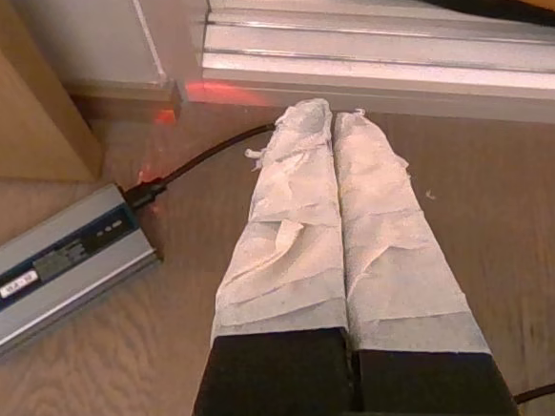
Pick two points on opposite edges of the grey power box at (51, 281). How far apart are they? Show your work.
Physical span ≈ 10.3 cm
Endpoints: (23, 233), (69, 313)
Span in the image = √((69 − 23)² + (313 − 233)²) = 92 px
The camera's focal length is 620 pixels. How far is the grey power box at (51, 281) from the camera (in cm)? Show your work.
Distance from the camera = focal length × physical span / span in the image = 620 × 10.3 / 92 = 69.4 cm
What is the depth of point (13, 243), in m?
0.677
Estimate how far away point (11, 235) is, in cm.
73.5
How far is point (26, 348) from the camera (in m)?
0.681
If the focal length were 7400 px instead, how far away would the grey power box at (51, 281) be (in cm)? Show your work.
Distance from the camera = focal length × physical span / span in the image = 7400 × 10.3 / 92 = 828.5 cm
